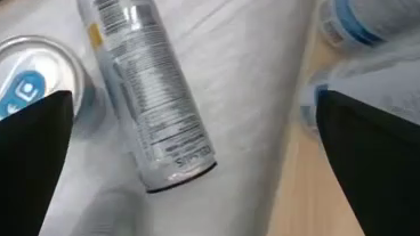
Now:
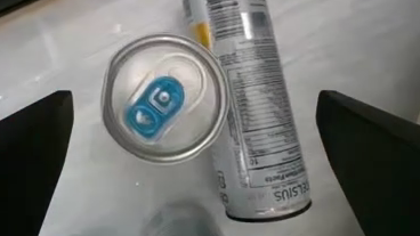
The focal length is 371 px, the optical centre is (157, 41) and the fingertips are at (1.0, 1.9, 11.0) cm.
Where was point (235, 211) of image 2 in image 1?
[151, 185]
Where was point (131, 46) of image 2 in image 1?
out of view
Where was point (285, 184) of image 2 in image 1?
[185, 150]
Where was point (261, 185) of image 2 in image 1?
[163, 155]
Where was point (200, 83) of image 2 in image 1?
[59, 71]
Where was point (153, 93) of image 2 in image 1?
[18, 86]
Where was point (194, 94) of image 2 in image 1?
[54, 80]
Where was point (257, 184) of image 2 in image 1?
[160, 155]
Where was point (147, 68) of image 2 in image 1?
[12, 67]
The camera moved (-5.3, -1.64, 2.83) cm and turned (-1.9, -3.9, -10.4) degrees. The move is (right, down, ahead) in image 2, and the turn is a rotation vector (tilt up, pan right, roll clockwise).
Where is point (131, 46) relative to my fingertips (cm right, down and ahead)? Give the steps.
Same point in image 1: out of view, so can't triangulate
Depth ≈ 15.0 cm
Right of the camera = (x - centre x) · depth / focal length = (131 - 157) · 15.0 / 371 = -1.1 cm
Down from the camera = (y - centre y) · depth / focal length = (46 - 41) · 15.0 / 371 = 0.2 cm
From the fingertips = (right, down, depth) - fingertips = (-1.1, 0.2, 15.0) - (1.0, 1.9, 11.0) = (-2.1, -1.7, 4.0) cm
Between the fingers? no
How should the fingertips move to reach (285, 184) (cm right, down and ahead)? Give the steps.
Same point in image 1: (185, 150)
Lens distortion: small
Without the rotation = (185, 150) rotated by (1.9, 3.9, 10.4) degrees = (191, 143)
Disparity in x = 191 - 285 = -94 px
Pixels from centre = 191 - 157 = 34 px
Depth = (focal length · move right - pixels from centre · move ahead) / disparity = (371 · (-5.3) - 34 · 2.83) / (-94) = (-1966.3 - 96.22) / (-94) = -2062.52 / (-94) = 21.9 cm
Right of the camera ≈ 7.7 cm
Down from the camera ≈ 8.6 cm
From the fingertips = (right, down, depth) - fingertips = (7.7, 8.6, 21.9) - (1.0, 1.9, 11.0) = (6.7, 6.7, 10.9) cm
Between the fingers? no
